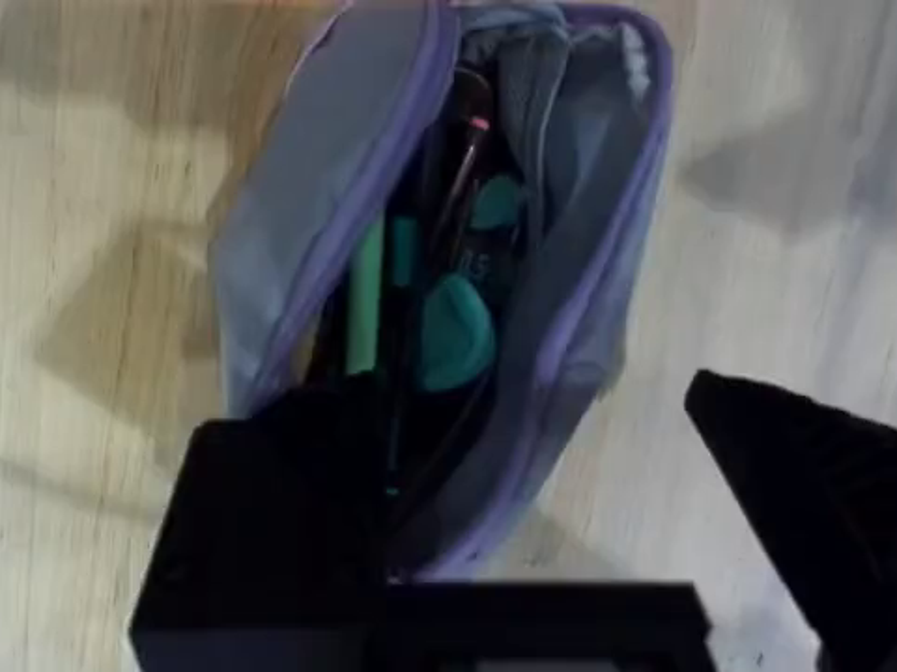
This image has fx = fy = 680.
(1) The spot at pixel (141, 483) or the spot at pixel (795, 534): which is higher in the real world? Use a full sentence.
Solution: Of the spot at pixel (141, 483) and the spot at pixel (795, 534), the spot at pixel (795, 534) is higher.
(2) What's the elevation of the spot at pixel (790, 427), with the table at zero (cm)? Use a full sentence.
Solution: Measured up from the table, the spot at pixel (790, 427) is at 14.4 cm.
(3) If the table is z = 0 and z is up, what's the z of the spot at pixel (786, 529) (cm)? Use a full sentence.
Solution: Relative to the table, the height of the spot at pixel (786, 529) is 15.5 cm.
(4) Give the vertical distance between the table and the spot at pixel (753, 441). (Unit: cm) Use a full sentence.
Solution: The spot at pixel (753, 441) is 13.8 cm above the table.
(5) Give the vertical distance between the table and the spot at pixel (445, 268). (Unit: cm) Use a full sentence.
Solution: Measured up from the table, the spot at pixel (445, 268) is at 3.0 cm.
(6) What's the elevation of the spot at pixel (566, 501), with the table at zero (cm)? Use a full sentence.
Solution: Measured up from the table, the spot at pixel (566, 501) is at 0.0 cm.
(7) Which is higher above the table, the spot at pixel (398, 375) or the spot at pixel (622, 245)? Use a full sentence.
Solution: Of the spot at pixel (398, 375) and the spot at pixel (622, 245), the spot at pixel (622, 245) is higher.
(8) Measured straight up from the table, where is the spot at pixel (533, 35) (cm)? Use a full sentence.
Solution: The spot at pixel (533, 35) is 5.0 cm above the table.
